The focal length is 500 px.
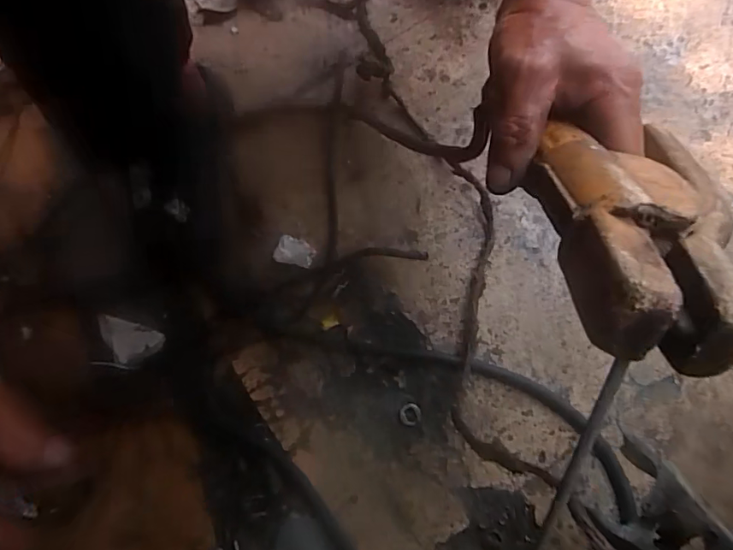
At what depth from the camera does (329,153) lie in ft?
1.898

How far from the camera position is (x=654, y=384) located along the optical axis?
0.514 m

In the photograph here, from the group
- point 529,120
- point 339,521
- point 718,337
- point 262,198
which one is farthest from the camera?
point 262,198

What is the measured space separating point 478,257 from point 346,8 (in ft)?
1.137

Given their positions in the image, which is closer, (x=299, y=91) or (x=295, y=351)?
(x=295, y=351)

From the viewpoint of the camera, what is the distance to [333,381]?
533mm

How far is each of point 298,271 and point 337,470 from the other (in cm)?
21.2

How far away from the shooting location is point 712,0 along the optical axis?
1.974ft

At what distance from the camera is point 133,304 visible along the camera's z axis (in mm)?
539

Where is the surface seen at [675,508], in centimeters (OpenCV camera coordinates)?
(20.2, 15.3, 33.2)

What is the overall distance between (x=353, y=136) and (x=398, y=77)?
91 millimetres

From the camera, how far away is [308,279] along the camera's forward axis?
1.808 feet

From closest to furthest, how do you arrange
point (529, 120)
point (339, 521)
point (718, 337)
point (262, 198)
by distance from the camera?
point (718, 337) → point (529, 120) → point (339, 521) → point (262, 198)

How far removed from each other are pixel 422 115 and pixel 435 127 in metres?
0.022

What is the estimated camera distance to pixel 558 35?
242 mm

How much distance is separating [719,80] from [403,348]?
18.88 inches

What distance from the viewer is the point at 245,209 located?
553 millimetres

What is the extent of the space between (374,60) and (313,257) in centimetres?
24.6

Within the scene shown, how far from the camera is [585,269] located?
182mm

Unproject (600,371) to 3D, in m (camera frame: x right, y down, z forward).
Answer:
(0.238, 0.098, 0.512)

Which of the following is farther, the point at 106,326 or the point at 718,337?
the point at 106,326

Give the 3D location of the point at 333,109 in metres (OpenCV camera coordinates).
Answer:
(-0.039, -0.196, 0.590)

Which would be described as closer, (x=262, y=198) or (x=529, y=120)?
(x=529, y=120)
